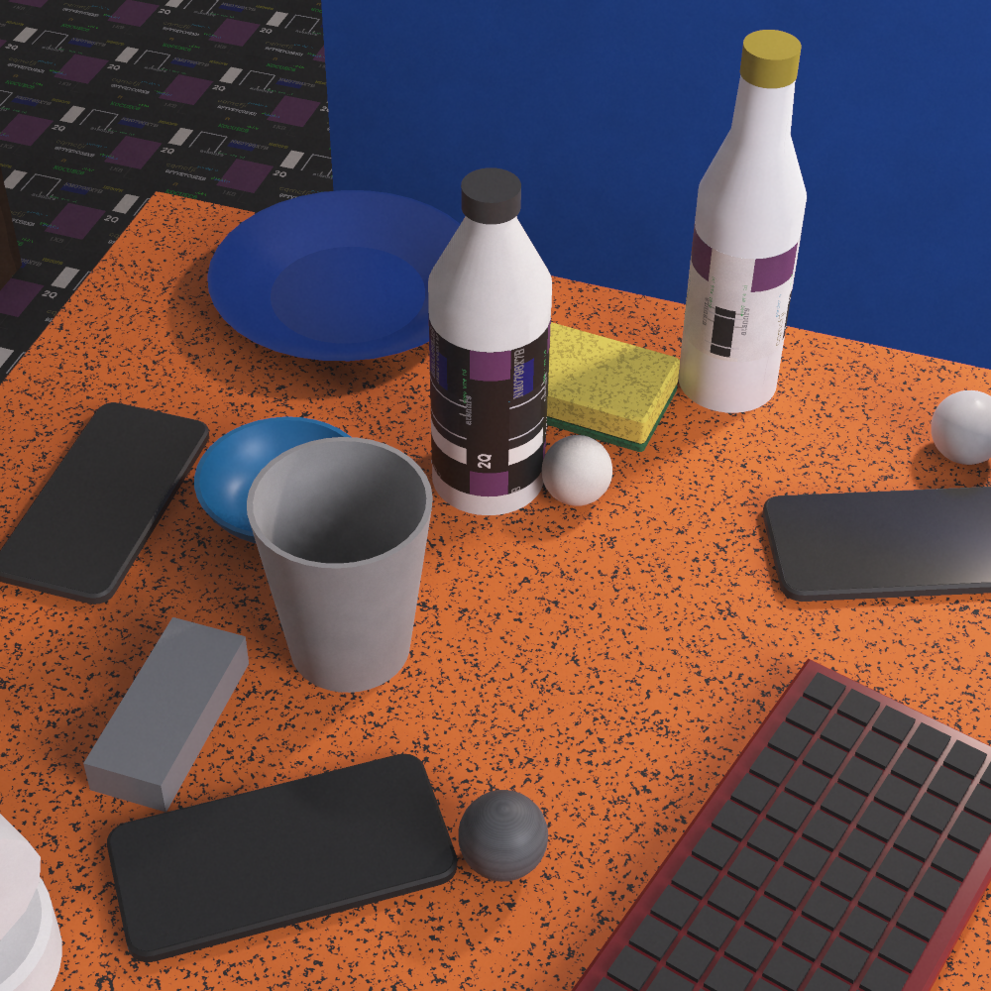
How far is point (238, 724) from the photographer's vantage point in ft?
2.98

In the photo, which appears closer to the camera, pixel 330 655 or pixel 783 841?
pixel 783 841

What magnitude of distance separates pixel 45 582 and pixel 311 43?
6.059ft

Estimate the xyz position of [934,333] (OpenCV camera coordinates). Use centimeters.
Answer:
(36.4, -13.5, 149.7)

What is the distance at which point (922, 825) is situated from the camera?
0.85 m

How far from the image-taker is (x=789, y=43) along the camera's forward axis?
3.077 feet

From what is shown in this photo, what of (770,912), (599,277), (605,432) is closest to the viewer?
(770,912)

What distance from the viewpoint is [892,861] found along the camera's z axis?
0.83 metres

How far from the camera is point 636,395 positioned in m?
1.05

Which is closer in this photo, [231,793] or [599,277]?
[231,793]

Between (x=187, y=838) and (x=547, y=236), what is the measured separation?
83.0 centimetres

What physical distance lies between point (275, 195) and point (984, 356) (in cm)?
117.2

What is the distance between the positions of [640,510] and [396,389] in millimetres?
174

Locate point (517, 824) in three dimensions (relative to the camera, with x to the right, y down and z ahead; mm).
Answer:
(10, 149, 820)

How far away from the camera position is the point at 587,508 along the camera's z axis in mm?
1020

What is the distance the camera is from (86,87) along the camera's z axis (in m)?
2.58

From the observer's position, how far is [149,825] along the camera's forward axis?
2.804 feet

